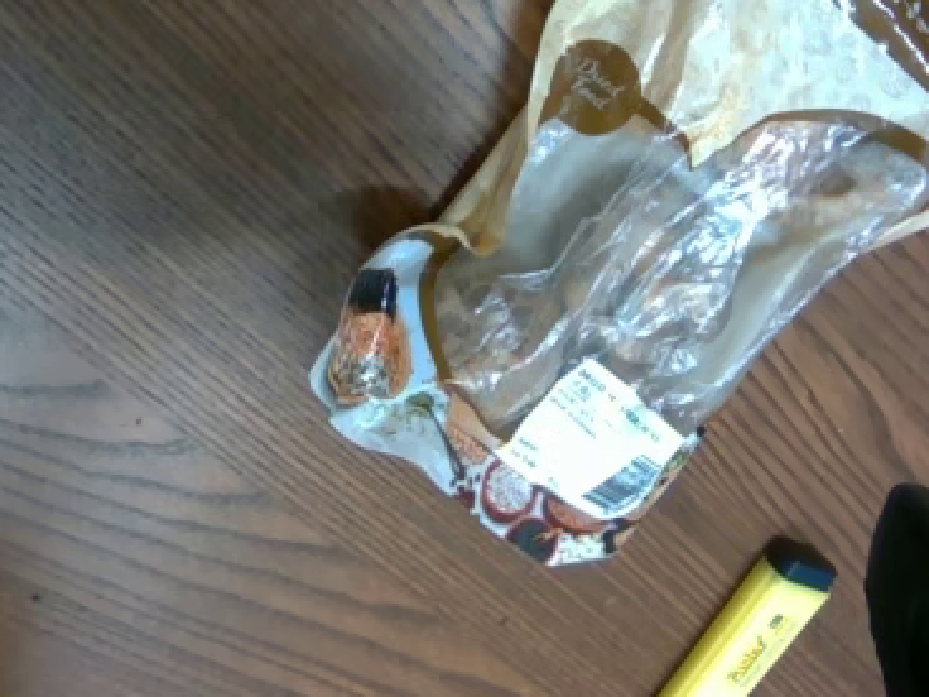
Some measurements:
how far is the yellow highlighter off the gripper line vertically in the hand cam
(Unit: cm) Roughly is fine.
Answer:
I'd say 16 cm down.
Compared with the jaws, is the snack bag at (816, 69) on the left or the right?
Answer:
Going by the photo, right.
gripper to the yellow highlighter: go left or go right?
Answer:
From what I can see, right.
